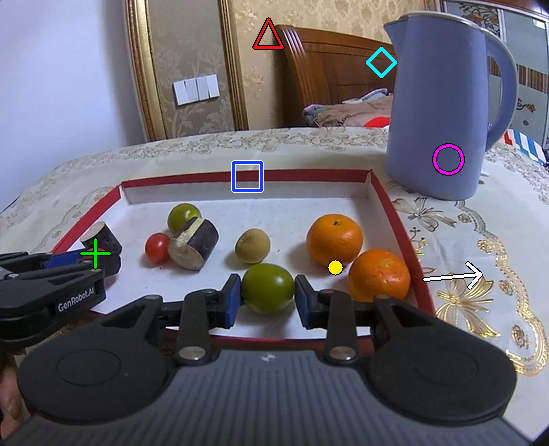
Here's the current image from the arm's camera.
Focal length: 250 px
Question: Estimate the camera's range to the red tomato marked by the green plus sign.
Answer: Around 178 millimeters

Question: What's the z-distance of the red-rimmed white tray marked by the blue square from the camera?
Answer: Around 285 millimeters

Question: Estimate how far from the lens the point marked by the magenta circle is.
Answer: Around 245 millimeters

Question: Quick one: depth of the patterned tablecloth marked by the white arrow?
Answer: Around 161 millimeters

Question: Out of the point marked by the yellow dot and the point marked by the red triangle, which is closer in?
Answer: The point marked by the yellow dot

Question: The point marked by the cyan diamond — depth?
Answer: Around 1331 millimeters

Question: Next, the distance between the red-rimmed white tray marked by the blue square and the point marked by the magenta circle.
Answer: Around 245 millimeters

